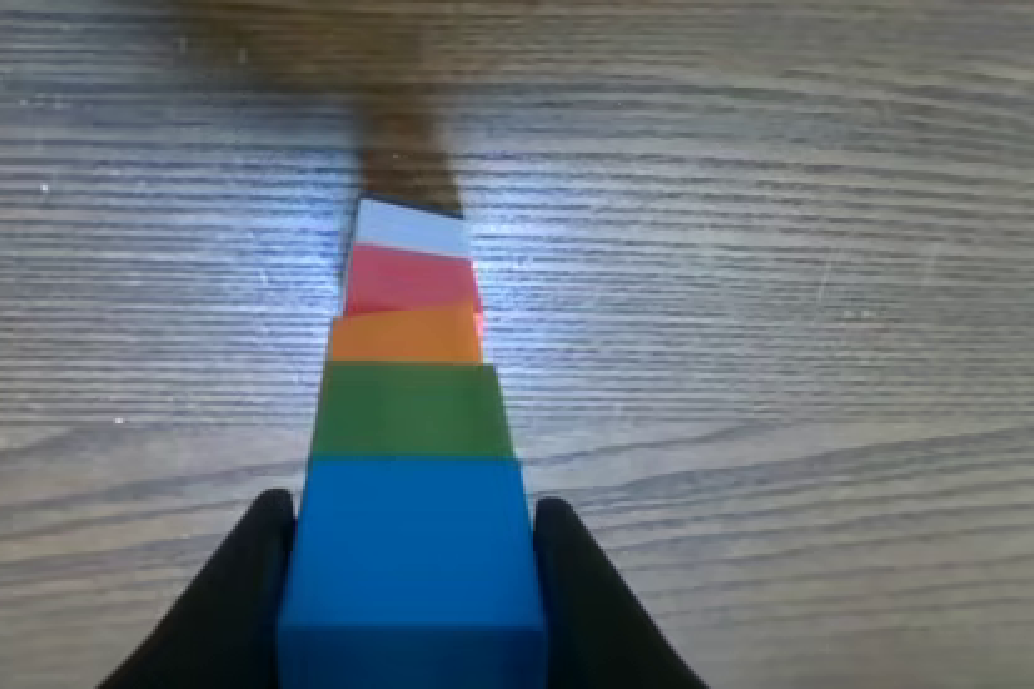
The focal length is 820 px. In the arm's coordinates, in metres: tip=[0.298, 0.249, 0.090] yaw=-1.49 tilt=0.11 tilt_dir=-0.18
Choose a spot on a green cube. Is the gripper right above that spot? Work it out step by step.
Green cube: pixel (411, 412)
Where the gripper would land: (411, 540)
Gap right in the picture ≈ 0.000 m
Gap up in the picture ≈ 0.010 m
Picture right, in the arm's axes = (cos(yaw), sin(yaw)) = (cos(-1.49), sin(-1.49)) = (0.081, -0.997)
Picture up, in the arm's axes = (-sin(yaw), cos(yaw)) = (0.997, 0.081)
Move = gap right * picture right + gap up * picture up = 0.000 * (0.081, -0.997) + 0.010 * (0.997, 0.081) = (0.010, 0.001) m
Target = tip + move = (0.298, 0.249) + (0.010, 0.001) = (0.308, 0.250) m
Distance to move = sqrt(0.010^2 + 0.001^2) = 0.010 m
Lined up (within 0.02 m)? 0.010 < 0.02, so yes
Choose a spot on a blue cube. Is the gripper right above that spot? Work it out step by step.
Blue cube: pixel (411, 544)
Where the gripper would land: (411, 540)
Gap right in the picture ≈ 0.000 m
Gap up in the picture ≈ 0.010 m
Picture right, in the arm's axes = (cos(yaw), sin(yaw)) = (cos(-1.49), sin(-1.49)) = (0.081, -0.997)
Picture up, in the arm's axes = (-sin(yaw), cos(yaw)) = (0.997, 0.081)
Move = gap right * picture right + gap up * picture up = 0.000 * (0.081, -0.997) + 0.010 * (0.997, 0.081) = (0.010, 0.001) m
Target = tip + move = (0.298, 0.249) + (0.010, 0.001) = (0.308, 0.250) m
Distance to move = sqrt(0.010^2 + 0.001^2) = 0.010 m
Lined up (within 0.02 m)? 0.010 < 0.02, so yes
